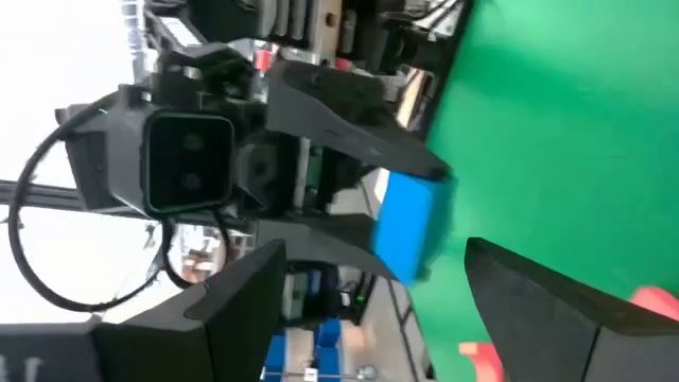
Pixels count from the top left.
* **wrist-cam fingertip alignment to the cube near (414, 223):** Right 11 millimetres / up 11 millimetres.
